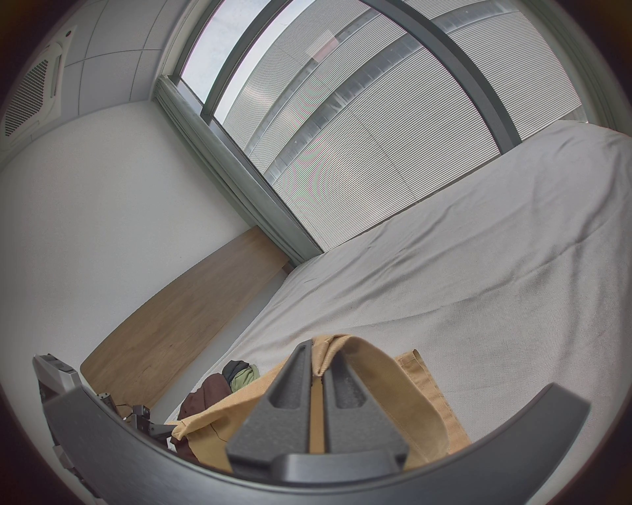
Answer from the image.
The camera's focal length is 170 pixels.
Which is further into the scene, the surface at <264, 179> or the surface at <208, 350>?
The surface at <264, 179>
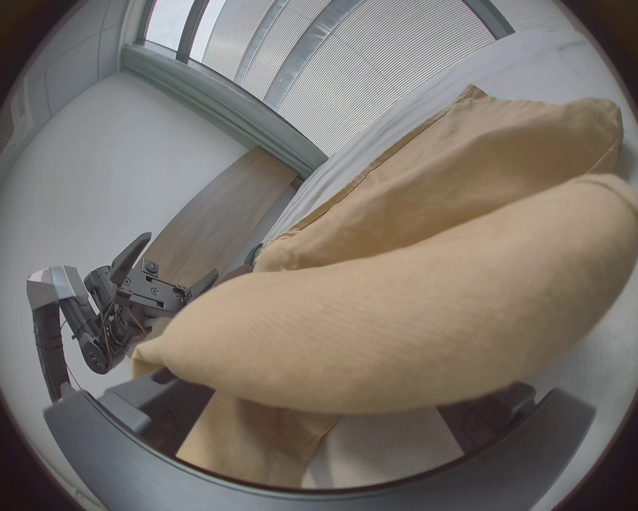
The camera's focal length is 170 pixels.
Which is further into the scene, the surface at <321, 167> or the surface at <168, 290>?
The surface at <321, 167>
